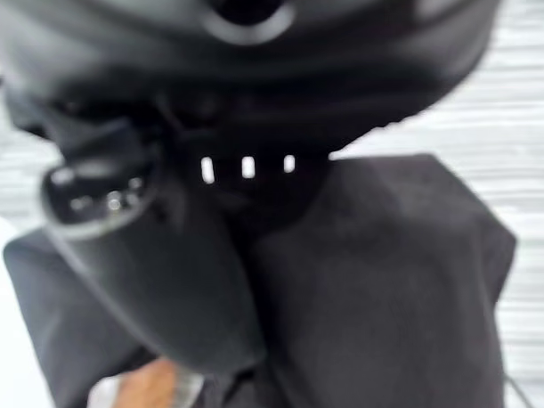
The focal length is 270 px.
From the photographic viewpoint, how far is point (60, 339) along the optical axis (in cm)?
7.4

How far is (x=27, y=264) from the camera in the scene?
0.076m

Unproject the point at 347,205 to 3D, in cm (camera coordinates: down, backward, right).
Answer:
(0.1, -9.1, 2.6)

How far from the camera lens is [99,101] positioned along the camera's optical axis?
0.174 feet

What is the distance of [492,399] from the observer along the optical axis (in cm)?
7.8

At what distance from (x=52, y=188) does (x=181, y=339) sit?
47 millimetres

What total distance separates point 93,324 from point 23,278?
2.5 cm

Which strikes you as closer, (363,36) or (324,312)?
(363,36)

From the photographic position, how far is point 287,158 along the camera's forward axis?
0.274ft

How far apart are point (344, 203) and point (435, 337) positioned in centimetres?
4.8

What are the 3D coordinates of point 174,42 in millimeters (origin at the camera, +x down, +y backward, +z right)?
(-27, -46, -16)

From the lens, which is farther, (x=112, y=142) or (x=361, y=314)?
(x=361, y=314)

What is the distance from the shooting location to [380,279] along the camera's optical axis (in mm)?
86

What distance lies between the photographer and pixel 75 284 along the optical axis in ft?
0.251

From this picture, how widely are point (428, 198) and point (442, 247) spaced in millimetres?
17

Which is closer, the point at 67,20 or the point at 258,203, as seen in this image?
the point at 67,20

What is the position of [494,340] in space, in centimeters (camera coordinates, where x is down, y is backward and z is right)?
(4.2, -8.2, 6.8)

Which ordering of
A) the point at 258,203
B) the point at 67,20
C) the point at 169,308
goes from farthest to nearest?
the point at 258,203 > the point at 169,308 > the point at 67,20

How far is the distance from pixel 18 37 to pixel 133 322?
0.203 feet

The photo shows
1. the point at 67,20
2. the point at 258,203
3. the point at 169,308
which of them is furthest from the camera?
the point at 258,203

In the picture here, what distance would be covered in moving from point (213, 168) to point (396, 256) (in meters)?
0.064

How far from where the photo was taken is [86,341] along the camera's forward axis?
7.5cm

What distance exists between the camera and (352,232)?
9.0cm
